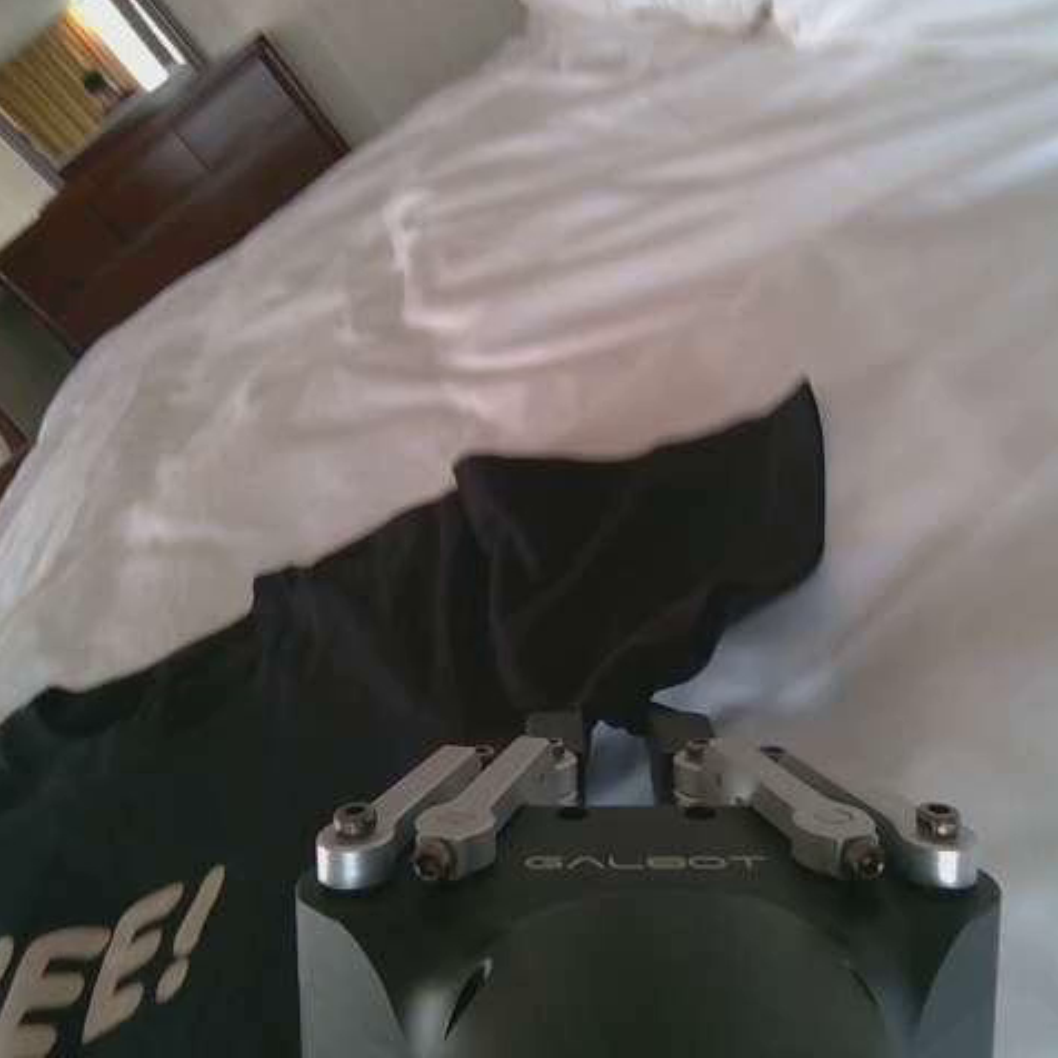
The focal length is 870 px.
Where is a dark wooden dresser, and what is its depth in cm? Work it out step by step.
Location: (178, 181)
Edges: (23, 298), (301, 90)
Size in pixels = sqrt((301 - 23)^2 + (298 - 90)^2) = 347 px
Real size: about 113.1 cm
Distance = focal length * real size / size in pixels = 870 * 113.1 / 347 = 283.6 cm
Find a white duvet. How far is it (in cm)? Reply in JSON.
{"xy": [1014, 247], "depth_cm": 30.9}
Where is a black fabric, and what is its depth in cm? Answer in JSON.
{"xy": [110, 852], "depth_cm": 38.2}
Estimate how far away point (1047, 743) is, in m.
0.194
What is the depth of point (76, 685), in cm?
54.6
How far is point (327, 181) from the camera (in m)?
1.380
